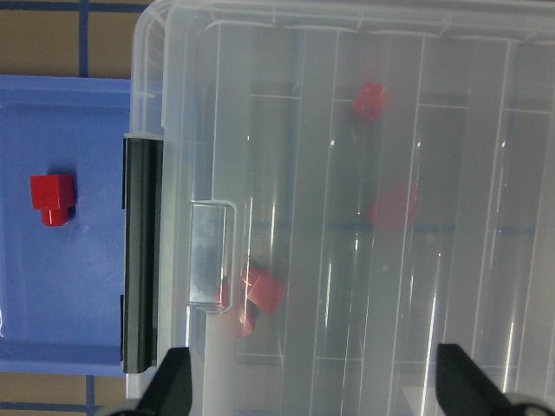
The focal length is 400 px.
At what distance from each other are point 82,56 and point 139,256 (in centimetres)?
28.5

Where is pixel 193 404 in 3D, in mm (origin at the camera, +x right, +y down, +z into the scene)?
(-73, 165, 339)

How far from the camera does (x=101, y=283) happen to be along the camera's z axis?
47.6 cm

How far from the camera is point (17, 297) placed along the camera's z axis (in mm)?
476

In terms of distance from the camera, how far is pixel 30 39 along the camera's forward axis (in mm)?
447

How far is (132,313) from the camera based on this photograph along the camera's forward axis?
294 millimetres

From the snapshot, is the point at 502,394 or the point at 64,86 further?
the point at 64,86

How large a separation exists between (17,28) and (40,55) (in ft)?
0.13

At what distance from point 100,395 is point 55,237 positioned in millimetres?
201

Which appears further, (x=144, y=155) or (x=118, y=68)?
(x=118, y=68)

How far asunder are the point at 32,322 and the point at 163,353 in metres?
0.27

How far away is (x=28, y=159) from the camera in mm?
460

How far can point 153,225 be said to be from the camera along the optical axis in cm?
29.4

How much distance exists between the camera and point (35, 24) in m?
0.45

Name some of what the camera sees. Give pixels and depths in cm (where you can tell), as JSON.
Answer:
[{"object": "blue tray", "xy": [52, 294], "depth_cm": 47.7}, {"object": "lid", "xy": [260, 291]}]

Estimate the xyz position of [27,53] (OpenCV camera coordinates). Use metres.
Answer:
(-0.283, -0.175, 0.448)

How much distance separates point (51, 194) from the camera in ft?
1.44

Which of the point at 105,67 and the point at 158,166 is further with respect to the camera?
the point at 105,67
